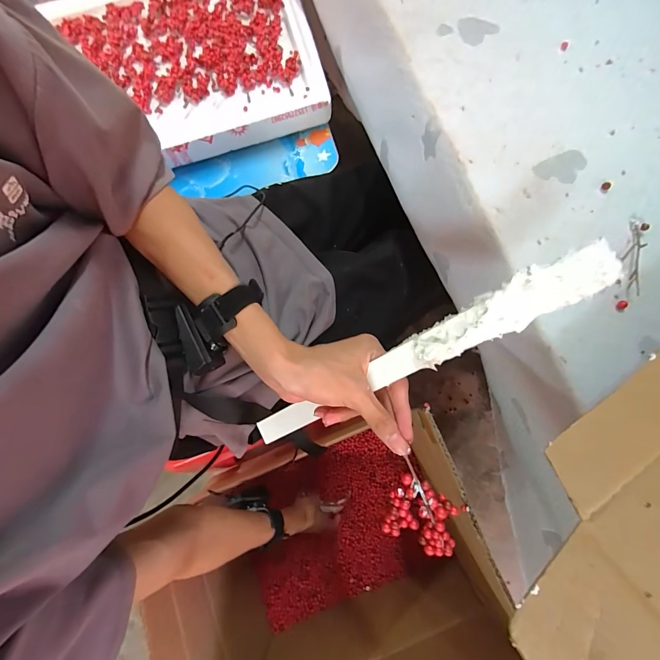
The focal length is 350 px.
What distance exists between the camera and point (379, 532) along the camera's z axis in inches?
29.26

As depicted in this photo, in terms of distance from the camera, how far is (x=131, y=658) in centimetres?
87.5

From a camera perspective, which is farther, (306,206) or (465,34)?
(306,206)

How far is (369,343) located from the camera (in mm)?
310

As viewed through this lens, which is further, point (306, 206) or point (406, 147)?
point (306, 206)

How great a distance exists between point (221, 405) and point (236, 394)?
1.8 cm

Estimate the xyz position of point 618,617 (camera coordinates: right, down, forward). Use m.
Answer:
(0.169, 0.168, 0.202)

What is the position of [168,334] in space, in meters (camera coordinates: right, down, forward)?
(-0.160, 0.005, 0.342)

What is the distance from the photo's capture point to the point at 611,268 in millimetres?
223

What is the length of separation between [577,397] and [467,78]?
36.1 centimetres

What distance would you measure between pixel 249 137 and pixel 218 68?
16.7 cm

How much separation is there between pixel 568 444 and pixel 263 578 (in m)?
0.74

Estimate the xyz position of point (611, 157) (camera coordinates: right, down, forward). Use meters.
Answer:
(0.293, -0.180, 0.359)

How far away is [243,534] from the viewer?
0.45 m

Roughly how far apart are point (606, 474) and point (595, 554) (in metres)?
0.05

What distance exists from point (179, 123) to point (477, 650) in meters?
0.94

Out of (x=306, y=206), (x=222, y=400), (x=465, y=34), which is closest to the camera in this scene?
(x=222, y=400)

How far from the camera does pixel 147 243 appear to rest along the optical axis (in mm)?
322

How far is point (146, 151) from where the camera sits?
31.2cm

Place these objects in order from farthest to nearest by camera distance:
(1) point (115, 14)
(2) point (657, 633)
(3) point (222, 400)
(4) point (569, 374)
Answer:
1. (1) point (115, 14)
2. (3) point (222, 400)
3. (4) point (569, 374)
4. (2) point (657, 633)

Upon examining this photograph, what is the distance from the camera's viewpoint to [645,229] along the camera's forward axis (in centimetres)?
33.2

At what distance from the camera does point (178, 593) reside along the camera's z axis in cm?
47.7

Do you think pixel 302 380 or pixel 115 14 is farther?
pixel 115 14
